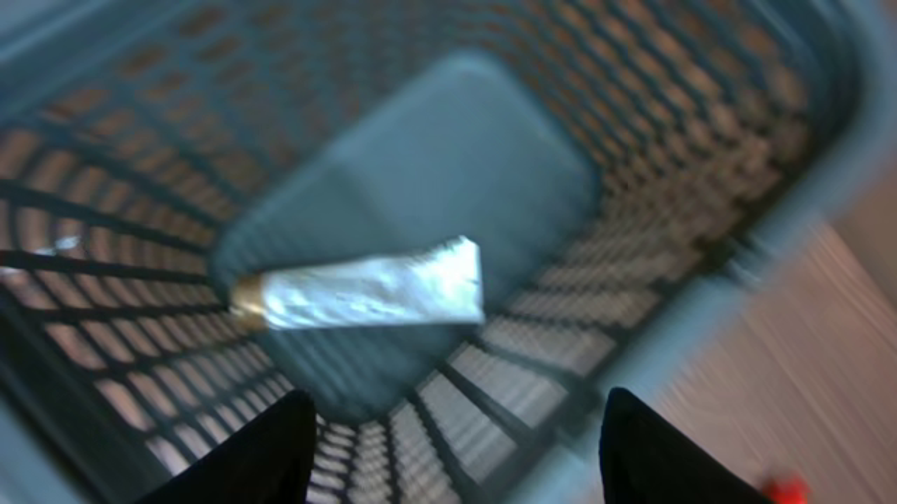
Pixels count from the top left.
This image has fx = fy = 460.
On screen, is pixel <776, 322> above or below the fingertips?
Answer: In the frame, pixel <776, 322> is above the fingertips.
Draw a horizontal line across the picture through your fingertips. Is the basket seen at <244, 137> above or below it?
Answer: In the picture, the basket seen at <244, 137> is above the fingertips.
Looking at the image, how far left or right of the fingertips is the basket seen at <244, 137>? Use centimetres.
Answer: Estimate: 14.0 cm to the left.
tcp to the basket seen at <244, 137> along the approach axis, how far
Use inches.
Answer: 9.5 in ahead.
